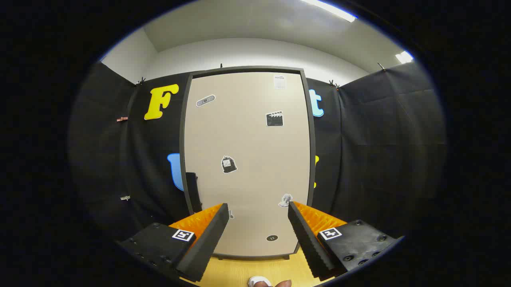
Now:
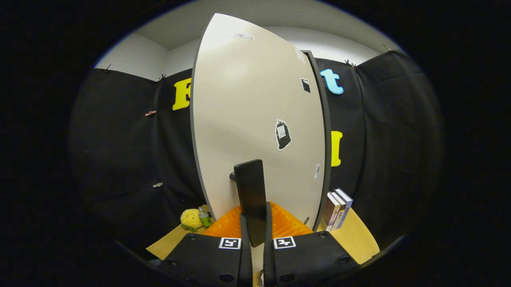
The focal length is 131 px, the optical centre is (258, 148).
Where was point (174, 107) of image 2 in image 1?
[146, 117]
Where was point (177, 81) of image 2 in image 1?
[154, 87]
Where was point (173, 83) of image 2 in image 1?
[150, 89]
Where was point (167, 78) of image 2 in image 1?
[145, 82]
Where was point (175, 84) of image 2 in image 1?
[152, 91]
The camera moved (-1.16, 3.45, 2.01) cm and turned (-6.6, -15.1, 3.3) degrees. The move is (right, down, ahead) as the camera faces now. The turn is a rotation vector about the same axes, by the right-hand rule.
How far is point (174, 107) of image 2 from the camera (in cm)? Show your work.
Same point in image 1: (146, 117)
Lens distortion: too large to triangulate
Depth ≈ 81.1 cm
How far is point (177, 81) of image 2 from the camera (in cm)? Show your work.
Same point in image 1: (154, 87)
Lens distortion: too large to triangulate
Depth ≈ 79.0 cm
